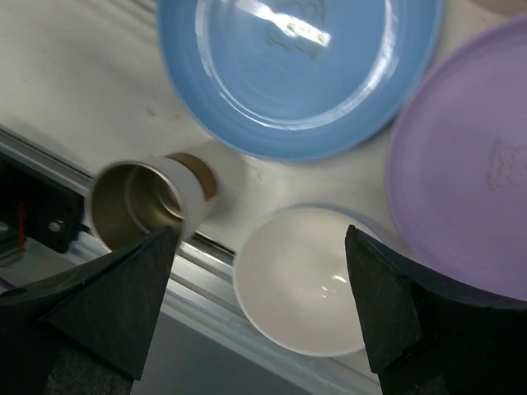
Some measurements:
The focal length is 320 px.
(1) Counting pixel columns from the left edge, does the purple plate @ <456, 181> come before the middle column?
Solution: no
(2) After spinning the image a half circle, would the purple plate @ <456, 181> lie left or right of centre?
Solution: left
